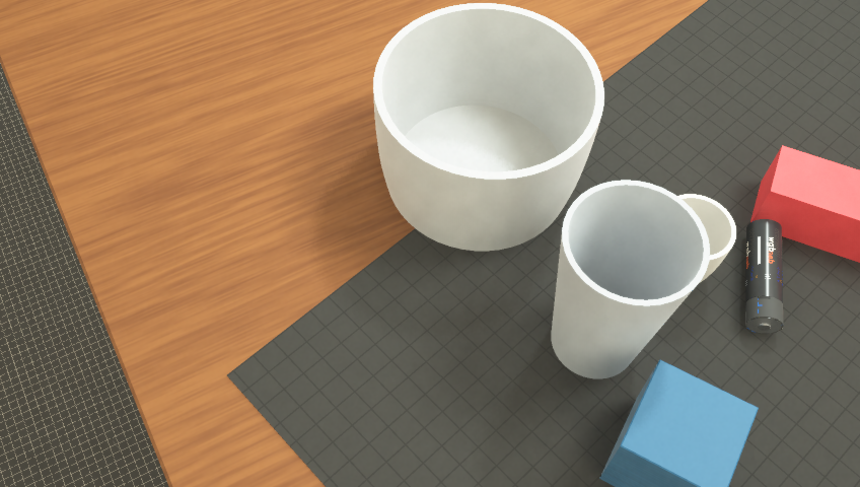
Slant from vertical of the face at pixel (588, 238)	6 degrees
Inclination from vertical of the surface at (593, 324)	6 degrees
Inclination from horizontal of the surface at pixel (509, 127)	0 degrees
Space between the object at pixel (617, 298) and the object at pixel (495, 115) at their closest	4 centimetres
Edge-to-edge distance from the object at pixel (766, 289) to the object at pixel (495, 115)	11 centimetres
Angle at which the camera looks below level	58 degrees
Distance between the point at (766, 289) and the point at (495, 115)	21 centimetres
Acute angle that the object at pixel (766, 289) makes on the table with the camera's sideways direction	79 degrees
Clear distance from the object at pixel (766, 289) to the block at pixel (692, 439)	7 centimetres
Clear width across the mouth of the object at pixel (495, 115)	12 centimetres
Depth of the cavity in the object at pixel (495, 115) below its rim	8 centimetres
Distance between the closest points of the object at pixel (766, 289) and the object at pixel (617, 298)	6 centimetres
